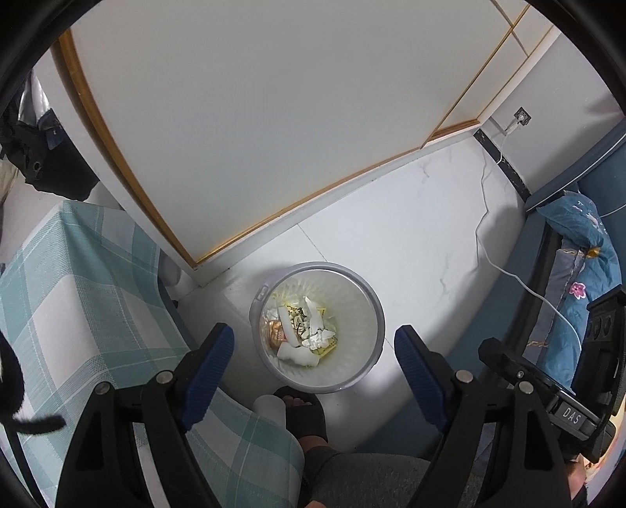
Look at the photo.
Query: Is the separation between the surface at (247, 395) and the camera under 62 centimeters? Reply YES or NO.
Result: YES.
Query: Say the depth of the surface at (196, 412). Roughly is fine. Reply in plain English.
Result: Relative to the camera, the surface at (196, 412) sits at a depth of 0.06 meters.
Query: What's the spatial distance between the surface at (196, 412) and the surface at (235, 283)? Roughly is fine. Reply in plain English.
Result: The segment joining the surface at (196, 412) and the surface at (235, 283) has a length of 0.46 meters.
